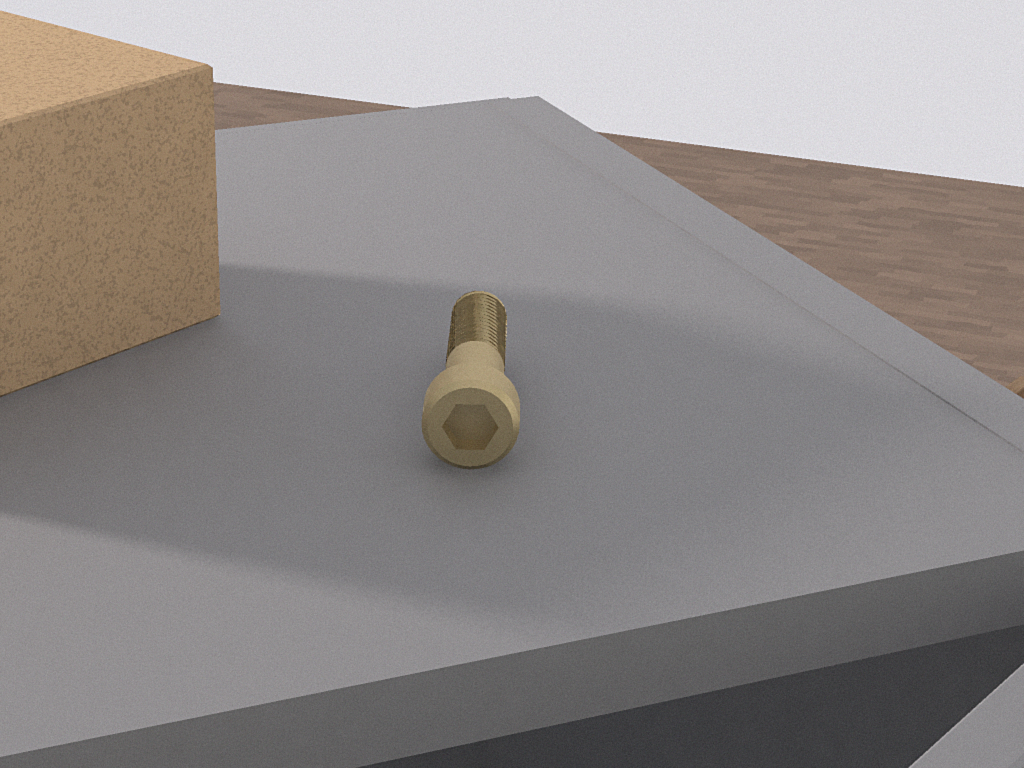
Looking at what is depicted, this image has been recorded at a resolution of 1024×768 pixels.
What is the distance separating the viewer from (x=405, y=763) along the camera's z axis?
796 mm

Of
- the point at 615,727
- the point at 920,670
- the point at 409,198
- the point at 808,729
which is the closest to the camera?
the point at 920,670

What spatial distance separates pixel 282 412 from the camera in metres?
0.524

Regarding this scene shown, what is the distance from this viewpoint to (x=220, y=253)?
611 mm

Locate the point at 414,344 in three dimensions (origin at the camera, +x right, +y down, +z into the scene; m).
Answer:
(-0.021, -0.008, 0.559)

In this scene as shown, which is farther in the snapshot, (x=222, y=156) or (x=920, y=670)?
(x=222, y=156)

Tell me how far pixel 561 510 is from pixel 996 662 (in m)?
0.106

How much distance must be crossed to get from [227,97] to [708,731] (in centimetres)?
503.9

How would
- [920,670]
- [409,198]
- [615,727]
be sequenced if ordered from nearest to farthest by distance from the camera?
[920,670] < [409,198] < [615,727]

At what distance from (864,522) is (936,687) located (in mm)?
86

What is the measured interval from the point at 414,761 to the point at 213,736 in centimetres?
38.9

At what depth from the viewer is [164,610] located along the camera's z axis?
44.4cm

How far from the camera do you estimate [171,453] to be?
50.4cm

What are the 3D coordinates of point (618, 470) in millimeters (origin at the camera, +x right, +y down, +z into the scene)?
(20, 17, 500)

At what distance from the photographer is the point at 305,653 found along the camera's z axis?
0.431 meters

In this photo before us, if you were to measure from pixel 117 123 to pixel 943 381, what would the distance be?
7.00 inches

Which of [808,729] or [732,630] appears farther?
[808,729]

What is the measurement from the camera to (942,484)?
19.53 inches

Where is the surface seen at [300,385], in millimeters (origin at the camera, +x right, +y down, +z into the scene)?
(-43, 0, 537)

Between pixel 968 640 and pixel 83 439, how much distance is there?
0.184m

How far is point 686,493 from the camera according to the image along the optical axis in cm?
49.1

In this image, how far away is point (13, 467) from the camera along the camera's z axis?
49.7 cm

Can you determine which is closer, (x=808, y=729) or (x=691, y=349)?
(x=691, y=349)
